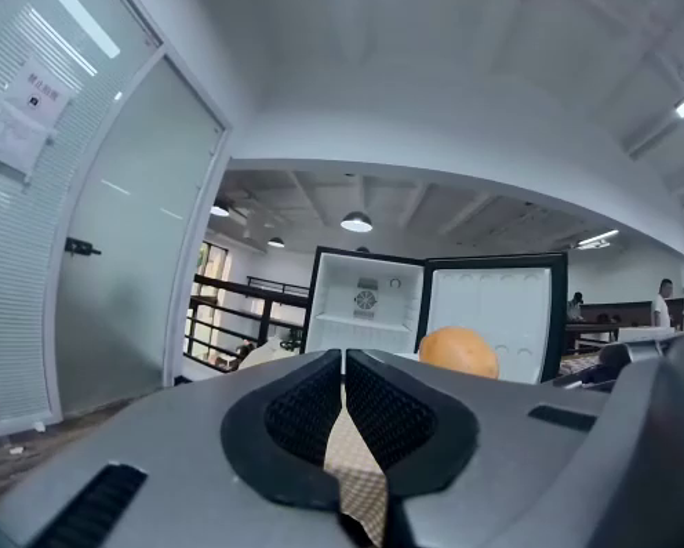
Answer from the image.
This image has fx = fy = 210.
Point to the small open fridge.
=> (368, 302)
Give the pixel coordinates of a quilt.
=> No quilt in view.
